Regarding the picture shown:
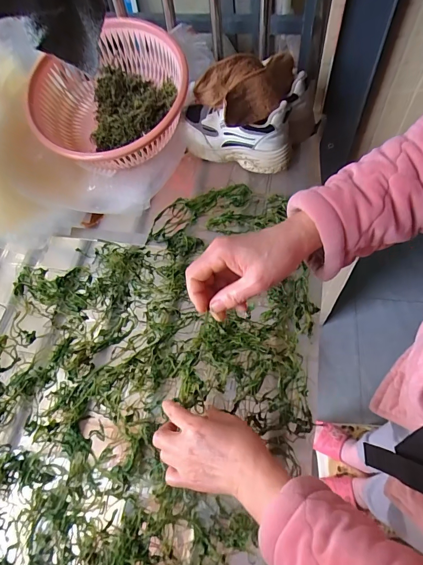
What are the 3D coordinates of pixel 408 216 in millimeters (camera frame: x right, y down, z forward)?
(197, -66, 347)

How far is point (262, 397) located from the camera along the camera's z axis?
0.447 metres

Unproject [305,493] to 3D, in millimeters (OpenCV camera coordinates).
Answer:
(82, 183, 301)

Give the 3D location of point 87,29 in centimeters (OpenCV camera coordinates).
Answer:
(-12.8, -26.0, 35.5)

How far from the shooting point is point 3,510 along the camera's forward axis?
426mm

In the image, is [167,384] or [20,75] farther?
[20,75]

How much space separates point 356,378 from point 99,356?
141.7 centimetres

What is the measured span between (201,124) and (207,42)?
0.172m

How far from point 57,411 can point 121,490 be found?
13.7cm

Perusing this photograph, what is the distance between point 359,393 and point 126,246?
1.385m

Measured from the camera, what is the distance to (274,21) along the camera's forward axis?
0.674 metres

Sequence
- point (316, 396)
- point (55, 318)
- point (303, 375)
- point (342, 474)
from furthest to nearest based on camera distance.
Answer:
point (316, 396) > point (342, 474) > point (55, 318) > point (303, 375)

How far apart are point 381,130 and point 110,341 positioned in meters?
0.795

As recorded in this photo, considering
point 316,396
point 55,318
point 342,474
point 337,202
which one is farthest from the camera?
point 316,396

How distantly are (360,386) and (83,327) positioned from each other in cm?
142.6

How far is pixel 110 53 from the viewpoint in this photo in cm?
64.0

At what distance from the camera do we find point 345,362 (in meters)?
1.641

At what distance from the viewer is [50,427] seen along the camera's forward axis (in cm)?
46.4

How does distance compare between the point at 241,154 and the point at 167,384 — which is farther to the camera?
the point at 241,154

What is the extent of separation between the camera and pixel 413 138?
34.9 cm

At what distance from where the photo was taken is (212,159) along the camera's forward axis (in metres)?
0.680

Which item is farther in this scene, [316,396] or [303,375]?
[316,396]

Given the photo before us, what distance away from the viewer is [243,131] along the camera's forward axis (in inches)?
23.47
